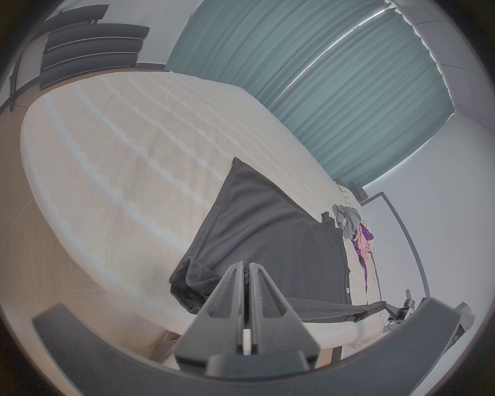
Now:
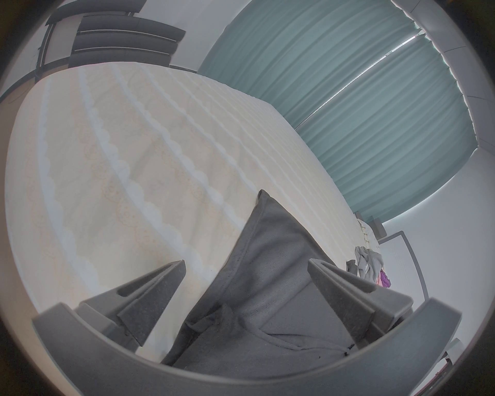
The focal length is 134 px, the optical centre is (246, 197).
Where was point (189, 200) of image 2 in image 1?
[186, 165]
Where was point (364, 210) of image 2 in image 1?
[343, 177]
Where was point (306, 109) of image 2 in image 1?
[277, 88]
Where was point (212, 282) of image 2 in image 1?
[208, 210]
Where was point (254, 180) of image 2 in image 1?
[229, 151]
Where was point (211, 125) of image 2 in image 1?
[191, 116]
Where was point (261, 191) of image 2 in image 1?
[235, 158]
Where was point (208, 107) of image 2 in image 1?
[186, 102]
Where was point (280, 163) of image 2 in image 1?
[251, 138]
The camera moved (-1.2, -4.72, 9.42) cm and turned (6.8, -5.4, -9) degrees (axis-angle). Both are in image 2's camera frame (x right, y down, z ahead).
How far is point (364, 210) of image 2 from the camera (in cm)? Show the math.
Match in image 1: (343, 177)
Lens distortion: too large to triangulate
Depth ≈ 141.6 cm
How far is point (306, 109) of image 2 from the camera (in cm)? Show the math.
Match in image 1: (277, 88)
Lens distortion: too large to triangulate
Depth ≈ 120.6 cm
